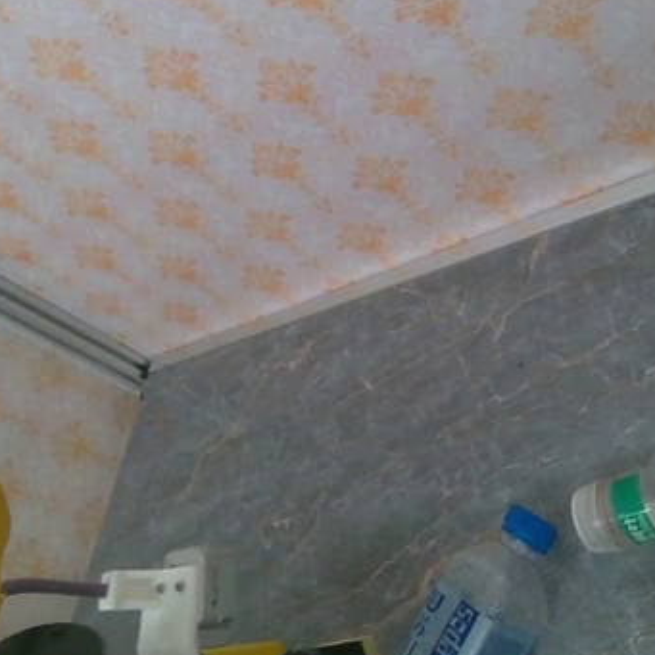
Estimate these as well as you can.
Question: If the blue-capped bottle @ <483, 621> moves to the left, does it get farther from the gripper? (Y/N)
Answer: N

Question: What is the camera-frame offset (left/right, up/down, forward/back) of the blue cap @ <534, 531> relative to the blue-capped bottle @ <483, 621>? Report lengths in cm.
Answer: 3.6 cm right; 4.0 cm up; 3.1 cm forward

